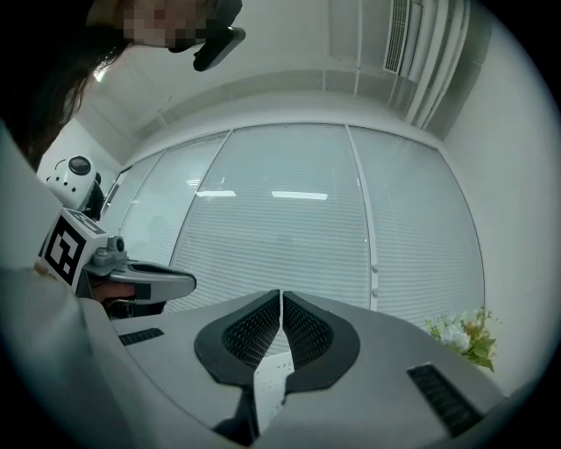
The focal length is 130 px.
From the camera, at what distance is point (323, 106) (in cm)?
114.0

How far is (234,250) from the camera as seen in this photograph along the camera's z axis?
62.3cm

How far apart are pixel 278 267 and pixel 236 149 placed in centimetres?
94.9

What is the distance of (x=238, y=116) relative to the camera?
123.7 cm

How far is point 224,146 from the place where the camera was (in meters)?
1.010

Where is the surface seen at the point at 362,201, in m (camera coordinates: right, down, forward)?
(0.436, -0.119, 0.639)

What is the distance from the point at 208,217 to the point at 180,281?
67.2cm

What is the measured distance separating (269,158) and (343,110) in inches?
41.94

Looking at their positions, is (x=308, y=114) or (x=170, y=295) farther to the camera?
(x=308, y=114)

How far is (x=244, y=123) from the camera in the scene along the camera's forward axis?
1.134 metres

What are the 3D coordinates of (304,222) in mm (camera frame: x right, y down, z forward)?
(115, -5, 638)

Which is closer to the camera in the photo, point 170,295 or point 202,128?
point 170,295

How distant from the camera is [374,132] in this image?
2.914 ft

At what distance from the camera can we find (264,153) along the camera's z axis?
88.6 cm

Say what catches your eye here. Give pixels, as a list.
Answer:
- window blinds [281, 219]

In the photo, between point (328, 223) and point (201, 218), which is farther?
point (201, 218)

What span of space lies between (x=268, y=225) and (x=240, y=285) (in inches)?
12.26

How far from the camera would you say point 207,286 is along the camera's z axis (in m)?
0.562
